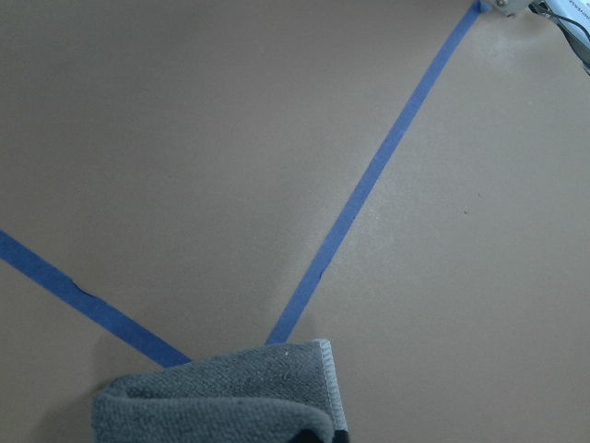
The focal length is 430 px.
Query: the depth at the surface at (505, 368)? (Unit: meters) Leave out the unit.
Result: 0.291
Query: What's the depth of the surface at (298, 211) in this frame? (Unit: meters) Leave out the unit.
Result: 0.257
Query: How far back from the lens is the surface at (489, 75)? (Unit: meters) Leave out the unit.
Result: 0.345
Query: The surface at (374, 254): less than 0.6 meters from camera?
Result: Yes.
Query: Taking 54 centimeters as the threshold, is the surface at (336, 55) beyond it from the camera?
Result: No.
